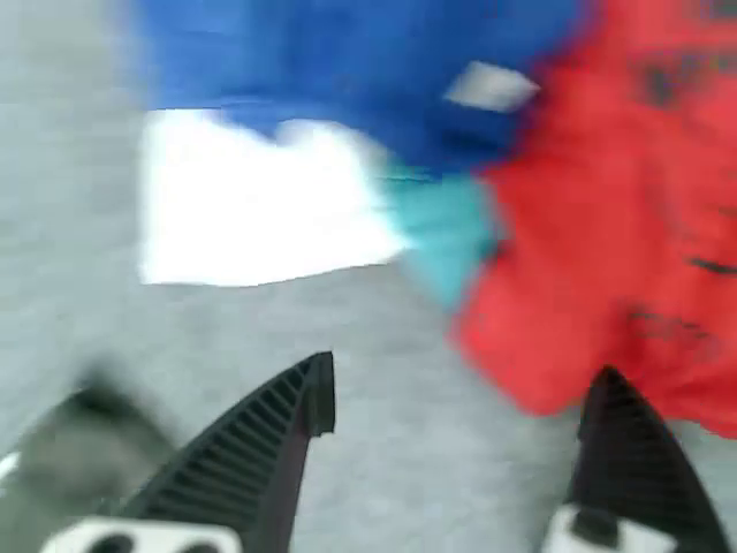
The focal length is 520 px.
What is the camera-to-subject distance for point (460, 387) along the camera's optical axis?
0.255 meters

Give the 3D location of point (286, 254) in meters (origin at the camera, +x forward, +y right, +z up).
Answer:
(0.260, -0.040, 0.012)

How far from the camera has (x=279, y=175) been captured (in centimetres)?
25.7

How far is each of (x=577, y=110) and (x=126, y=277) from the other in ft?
0.759

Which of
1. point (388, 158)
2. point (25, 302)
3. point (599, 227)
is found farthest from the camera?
point (25, 302)

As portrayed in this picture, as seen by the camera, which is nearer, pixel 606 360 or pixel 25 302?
pixel 606 360

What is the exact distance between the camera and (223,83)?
0.233 m

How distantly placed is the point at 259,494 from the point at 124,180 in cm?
22.7

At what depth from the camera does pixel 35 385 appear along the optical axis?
0.289m

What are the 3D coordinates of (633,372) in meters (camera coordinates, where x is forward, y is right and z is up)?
(0.220, 0.113, -0.040)

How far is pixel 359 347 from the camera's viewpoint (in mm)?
260

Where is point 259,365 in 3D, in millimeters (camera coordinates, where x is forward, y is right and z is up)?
(268, -55, -45)

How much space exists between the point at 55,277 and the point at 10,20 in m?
0.137

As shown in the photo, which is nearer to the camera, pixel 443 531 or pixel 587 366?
pixel 587 366

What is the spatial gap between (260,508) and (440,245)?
7.06 inches

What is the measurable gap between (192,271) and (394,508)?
160 mm

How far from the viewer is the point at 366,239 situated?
0.832 feet

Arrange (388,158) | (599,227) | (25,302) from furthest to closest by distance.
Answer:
(25,302) > (388,158) > (599,227)

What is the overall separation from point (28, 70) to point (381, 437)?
0.265 metres

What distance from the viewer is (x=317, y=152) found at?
253 mm

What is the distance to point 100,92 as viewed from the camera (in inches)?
10.49

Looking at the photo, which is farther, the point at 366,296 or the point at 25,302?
the point at 25,302

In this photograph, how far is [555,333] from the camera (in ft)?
0.735
